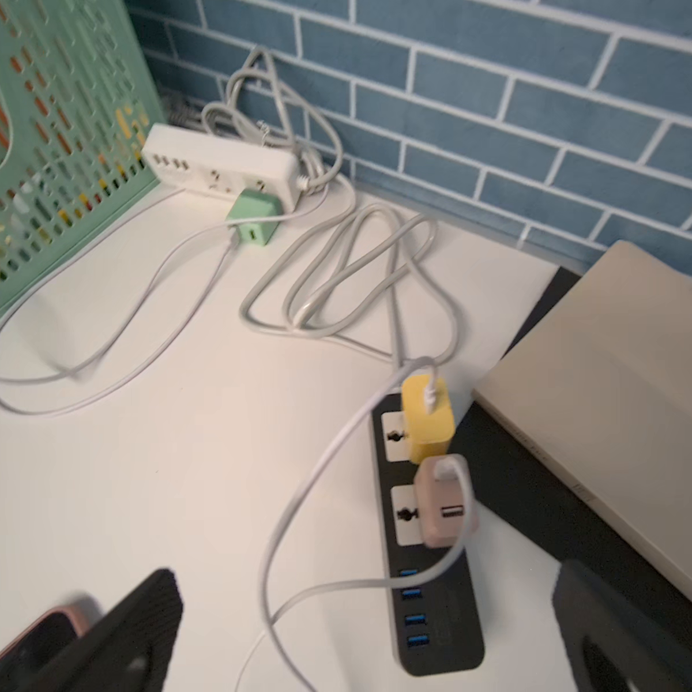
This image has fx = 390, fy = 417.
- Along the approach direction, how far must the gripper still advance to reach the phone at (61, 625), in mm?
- 79 mm
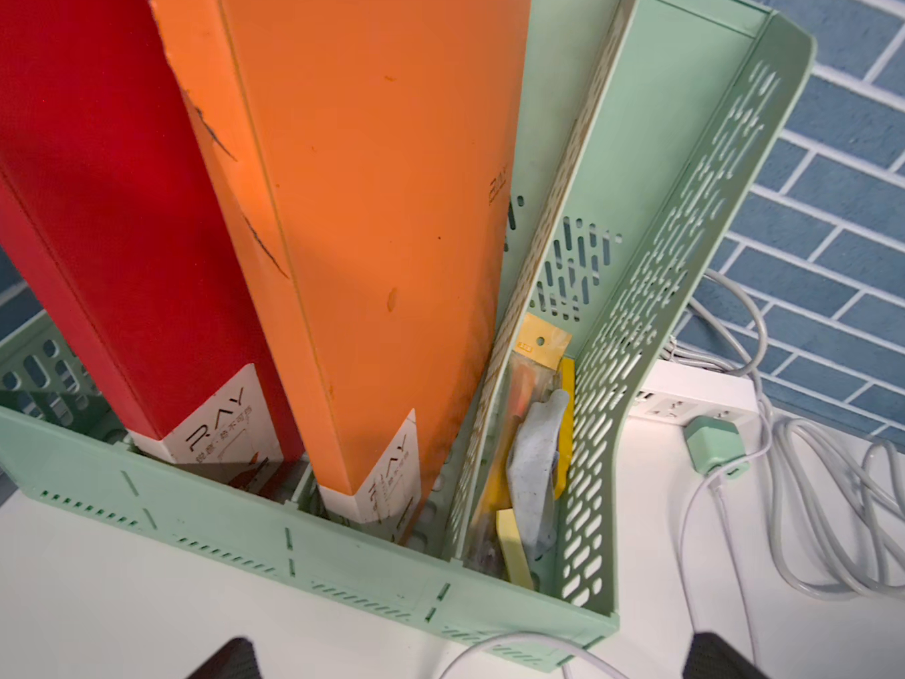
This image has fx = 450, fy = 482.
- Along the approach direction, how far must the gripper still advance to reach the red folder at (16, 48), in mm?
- 84 mm
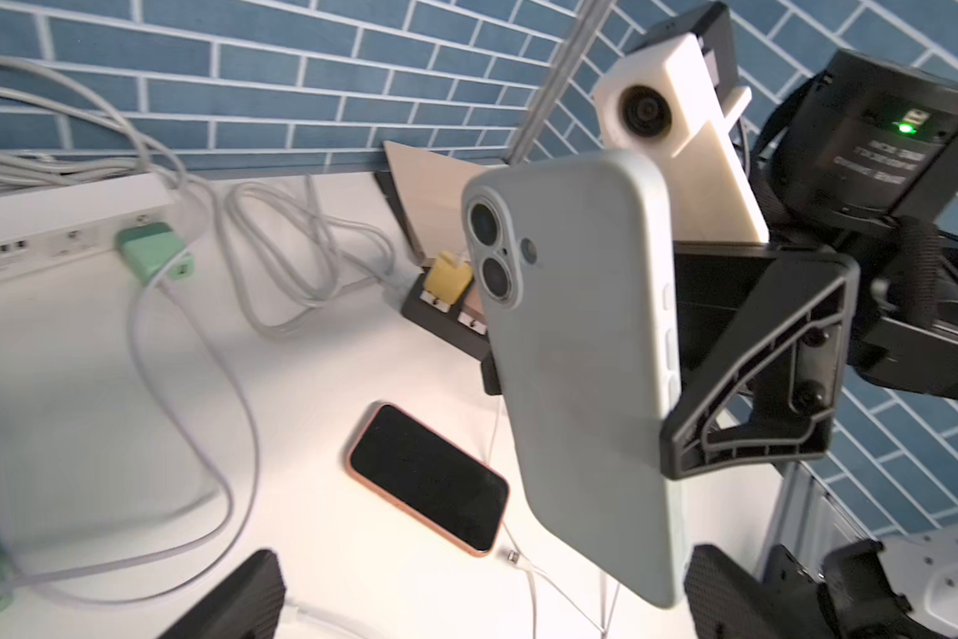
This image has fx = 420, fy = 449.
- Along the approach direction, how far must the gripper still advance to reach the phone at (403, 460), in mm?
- 222 mm
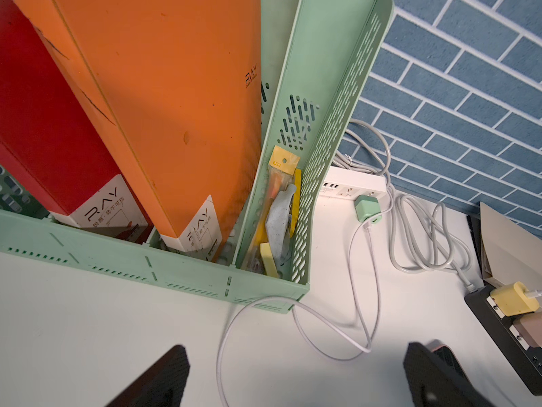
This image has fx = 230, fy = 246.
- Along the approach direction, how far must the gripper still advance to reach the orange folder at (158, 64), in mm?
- 113 mm
